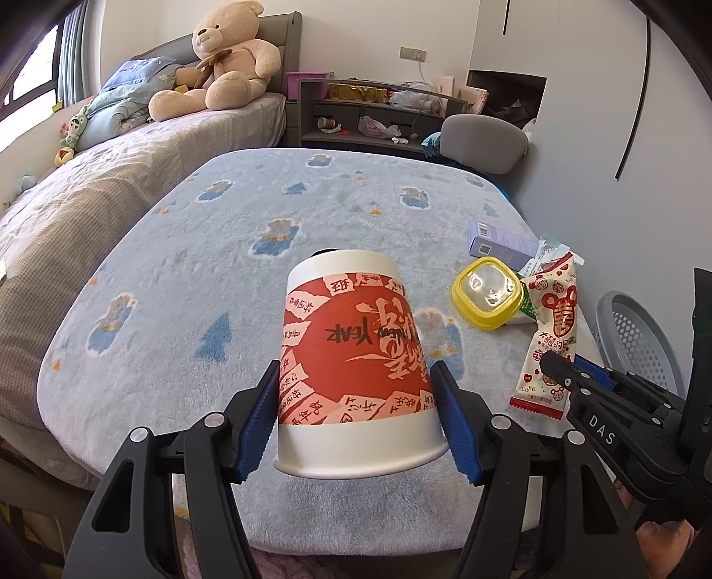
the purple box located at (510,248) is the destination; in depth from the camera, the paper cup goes farther
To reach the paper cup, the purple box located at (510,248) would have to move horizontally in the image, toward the left.
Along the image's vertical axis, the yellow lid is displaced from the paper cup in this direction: up.
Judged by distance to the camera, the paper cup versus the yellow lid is closer.
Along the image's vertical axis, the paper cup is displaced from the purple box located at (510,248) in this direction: down.
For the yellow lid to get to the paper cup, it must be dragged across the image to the left.
